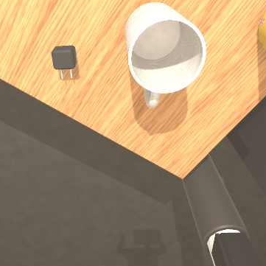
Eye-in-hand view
How far off is the mug at (163, 50) from whoever took this picture, in inches?
Answer:
approx. 14.9 in
Compare the surface at (224, 199) with the charger at (64, 58): which one is closer to the camera?
Answer:
the charger at (64, 58)
What's the depth to the surface at (29, 161), in inches?
Answer:
approx. 47.4 in
